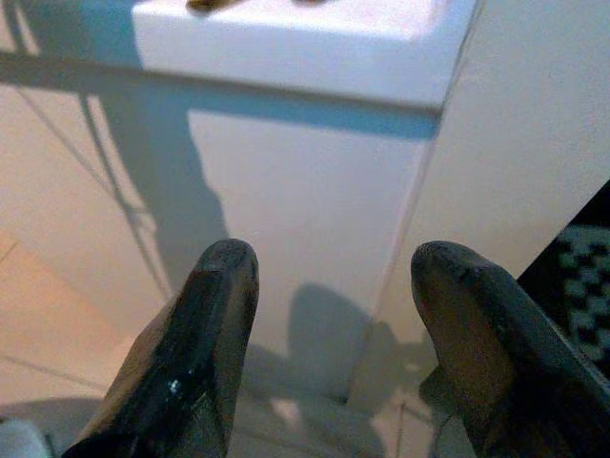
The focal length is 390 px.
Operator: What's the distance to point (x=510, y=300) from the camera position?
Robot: around 7 cm
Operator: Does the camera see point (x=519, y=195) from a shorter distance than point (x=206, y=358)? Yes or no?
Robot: no
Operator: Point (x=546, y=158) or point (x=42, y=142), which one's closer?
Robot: point (x=546, y=158)
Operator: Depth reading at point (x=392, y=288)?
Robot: around 35 cm
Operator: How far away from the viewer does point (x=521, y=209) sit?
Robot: around 23 cm
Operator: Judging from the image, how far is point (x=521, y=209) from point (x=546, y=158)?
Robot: around 4 cm
